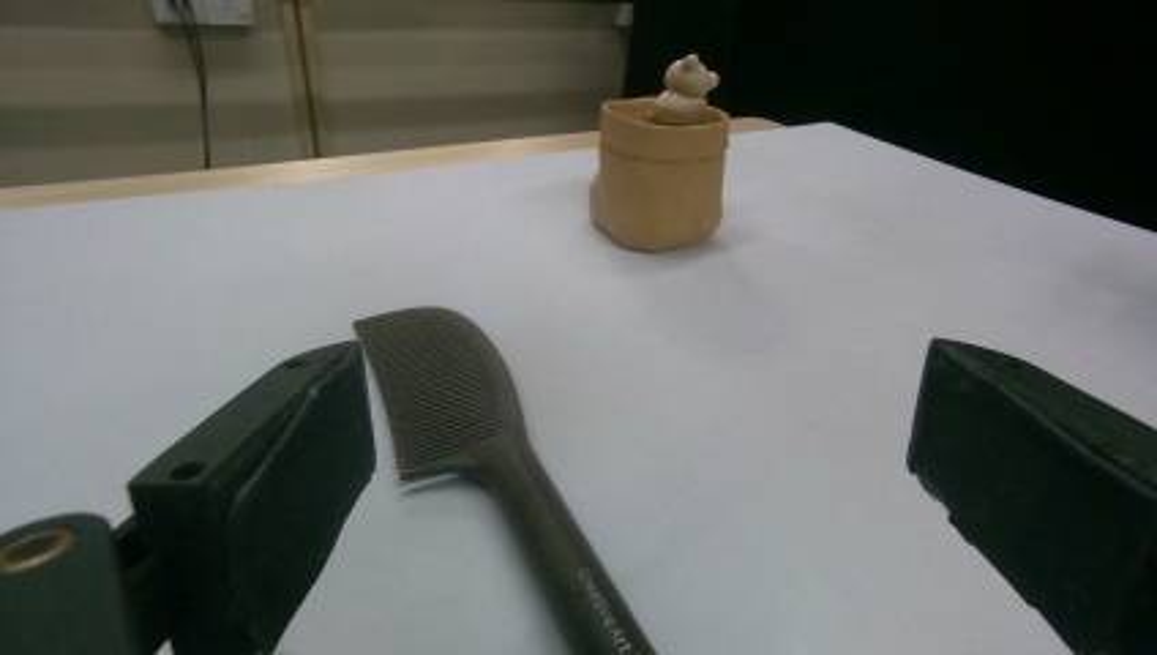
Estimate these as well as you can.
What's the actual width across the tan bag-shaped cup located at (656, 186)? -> Probably around 7.6 centimeters.
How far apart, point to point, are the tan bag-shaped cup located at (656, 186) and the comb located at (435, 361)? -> Roughly 16.7 centimeters in a straight line.
